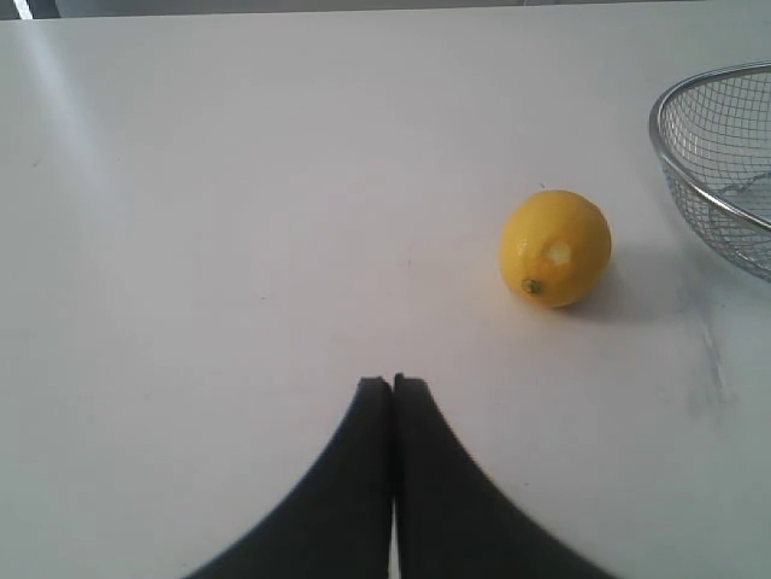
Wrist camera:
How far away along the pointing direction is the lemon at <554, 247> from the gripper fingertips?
16.9 cm from the fingertips.
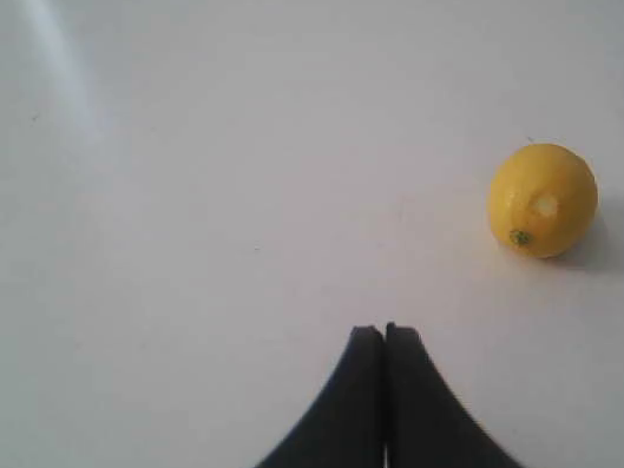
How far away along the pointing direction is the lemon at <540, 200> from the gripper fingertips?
16.9 cm from the fingertips.
